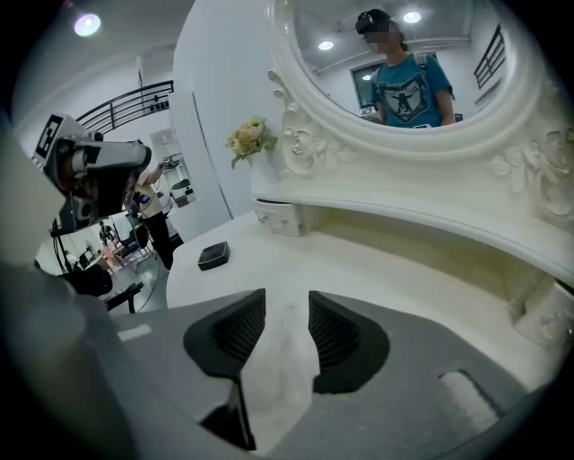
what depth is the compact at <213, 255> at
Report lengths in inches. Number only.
10.4

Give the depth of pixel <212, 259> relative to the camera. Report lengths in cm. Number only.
25.3

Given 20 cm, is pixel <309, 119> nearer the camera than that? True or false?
false

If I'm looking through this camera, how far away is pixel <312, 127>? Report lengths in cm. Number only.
26.9

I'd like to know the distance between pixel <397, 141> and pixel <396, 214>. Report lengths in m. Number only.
0.132

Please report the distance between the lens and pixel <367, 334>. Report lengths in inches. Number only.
1.9

